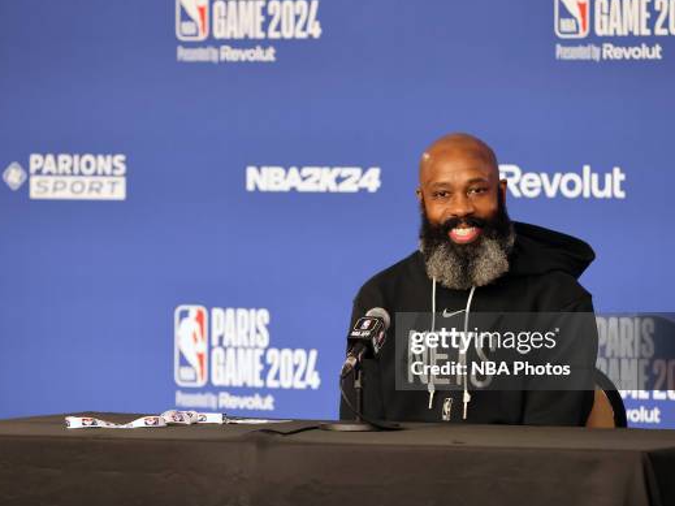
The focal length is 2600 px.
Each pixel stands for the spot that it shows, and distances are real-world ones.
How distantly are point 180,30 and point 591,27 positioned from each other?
1.89m

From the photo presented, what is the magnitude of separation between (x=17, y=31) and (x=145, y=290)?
134 cm

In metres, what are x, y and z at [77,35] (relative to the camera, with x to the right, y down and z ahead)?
(-1.14, -0.95, 11.42)

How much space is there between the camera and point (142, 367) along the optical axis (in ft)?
36.6

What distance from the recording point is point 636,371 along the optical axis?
9964 millimetres

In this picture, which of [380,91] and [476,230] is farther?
[380,91]

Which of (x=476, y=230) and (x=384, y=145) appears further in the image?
(x=384, y=145)

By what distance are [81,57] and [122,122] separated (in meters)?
0.39

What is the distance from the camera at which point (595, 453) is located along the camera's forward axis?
16.1 feet

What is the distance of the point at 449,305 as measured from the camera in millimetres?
7798

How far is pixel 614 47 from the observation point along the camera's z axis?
10172 mm

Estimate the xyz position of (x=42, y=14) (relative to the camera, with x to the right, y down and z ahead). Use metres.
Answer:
(-1.30, -1.05, 11.49)

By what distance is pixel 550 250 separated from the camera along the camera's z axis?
7994 mm

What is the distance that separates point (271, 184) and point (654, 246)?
5.68 ft

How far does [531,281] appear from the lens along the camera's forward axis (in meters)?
7.73

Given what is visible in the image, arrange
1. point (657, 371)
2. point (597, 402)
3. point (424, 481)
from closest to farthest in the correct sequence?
point (424, 481), point (597, 402), point (657, 371)

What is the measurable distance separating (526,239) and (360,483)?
2.97 meters

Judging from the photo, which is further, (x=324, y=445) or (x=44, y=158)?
(x=44, y=158)

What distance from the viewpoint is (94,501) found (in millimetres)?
5439

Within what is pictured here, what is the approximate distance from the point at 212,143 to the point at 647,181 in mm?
1972

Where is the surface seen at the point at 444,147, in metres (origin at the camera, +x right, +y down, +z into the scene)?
(0.32, -0.32, 7.81)

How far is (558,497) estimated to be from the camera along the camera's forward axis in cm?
494

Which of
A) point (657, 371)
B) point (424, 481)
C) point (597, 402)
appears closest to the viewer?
point (424, 481)
